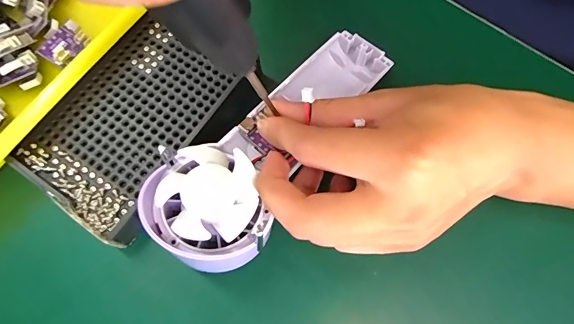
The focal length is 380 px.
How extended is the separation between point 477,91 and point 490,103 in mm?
12

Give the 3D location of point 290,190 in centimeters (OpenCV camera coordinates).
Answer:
(0.2, 1.3, 17.3)

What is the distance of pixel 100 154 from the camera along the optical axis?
22.4 centimetres

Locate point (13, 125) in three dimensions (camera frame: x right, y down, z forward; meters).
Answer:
(-0.153, -0.020, 0.211)

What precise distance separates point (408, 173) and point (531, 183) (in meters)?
0.091

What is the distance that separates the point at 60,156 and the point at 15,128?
1.05 inches

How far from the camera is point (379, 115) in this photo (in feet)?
0.612

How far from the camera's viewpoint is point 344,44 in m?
0.251

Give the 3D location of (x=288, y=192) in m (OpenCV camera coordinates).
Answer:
(0.001, 0.014, 0.173)

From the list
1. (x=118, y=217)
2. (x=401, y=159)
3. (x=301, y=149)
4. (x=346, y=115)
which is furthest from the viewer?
(x=118, y=217)

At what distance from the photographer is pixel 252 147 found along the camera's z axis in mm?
219

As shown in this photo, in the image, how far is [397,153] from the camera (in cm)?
14.9

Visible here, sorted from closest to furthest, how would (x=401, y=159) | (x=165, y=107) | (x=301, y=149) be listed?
(x=401, y=159) < (x=301, y=149) < (x=165, y=107)

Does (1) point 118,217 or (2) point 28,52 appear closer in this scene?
(1) point 118,217

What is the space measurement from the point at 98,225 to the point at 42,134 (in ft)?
0.228

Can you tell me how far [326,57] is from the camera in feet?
0.832

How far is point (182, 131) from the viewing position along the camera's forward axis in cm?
23.0

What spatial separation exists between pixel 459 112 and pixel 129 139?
0.598 feet

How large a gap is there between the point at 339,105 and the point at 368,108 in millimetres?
15

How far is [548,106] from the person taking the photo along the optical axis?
0.189 metres

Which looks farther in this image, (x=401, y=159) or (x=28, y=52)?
(x=28, y=52)

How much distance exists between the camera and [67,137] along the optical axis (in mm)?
227
